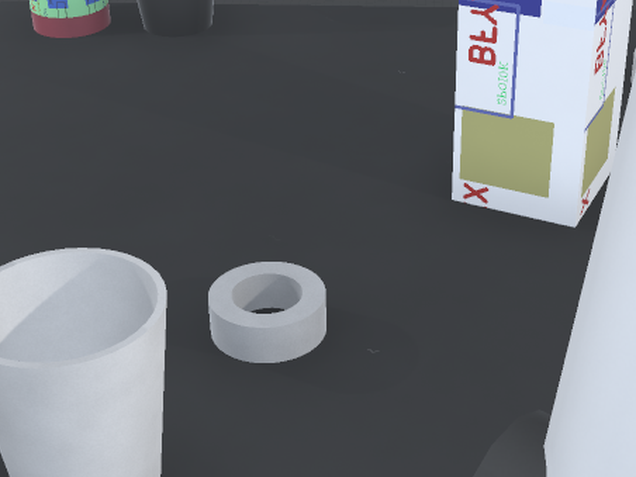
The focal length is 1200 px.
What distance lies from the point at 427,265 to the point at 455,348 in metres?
0.07

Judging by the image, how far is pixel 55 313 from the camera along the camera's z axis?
1.462 ft

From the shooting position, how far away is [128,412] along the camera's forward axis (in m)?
0.41

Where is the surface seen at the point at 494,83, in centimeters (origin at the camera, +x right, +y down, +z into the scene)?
(8.8, -7.7, 59.7)

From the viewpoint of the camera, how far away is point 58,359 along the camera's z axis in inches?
17.83

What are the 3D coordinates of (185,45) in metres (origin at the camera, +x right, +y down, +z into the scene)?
(-0.093, -0.134, 0.837)

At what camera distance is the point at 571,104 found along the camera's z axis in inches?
22.95

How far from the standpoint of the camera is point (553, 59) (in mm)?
576

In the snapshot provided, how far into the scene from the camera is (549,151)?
60.1 centimetres

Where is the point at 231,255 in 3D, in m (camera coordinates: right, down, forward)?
(-0.043, 0.008, 0.603)

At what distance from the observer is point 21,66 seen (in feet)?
2.67

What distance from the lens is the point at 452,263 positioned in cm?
59.1

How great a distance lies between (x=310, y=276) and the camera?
55.0 cm
